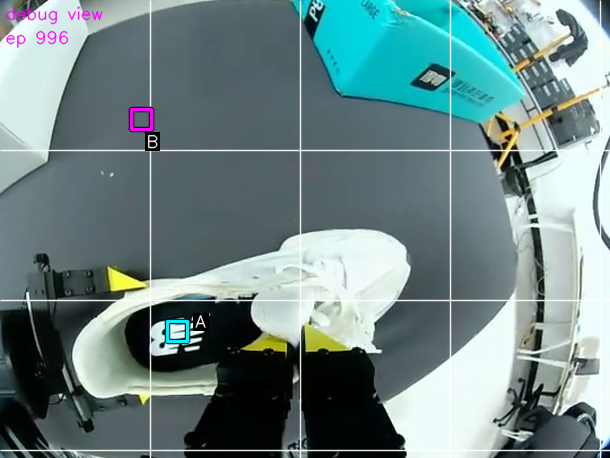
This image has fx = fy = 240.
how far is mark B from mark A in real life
235 mm

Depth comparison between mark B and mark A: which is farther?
mark B

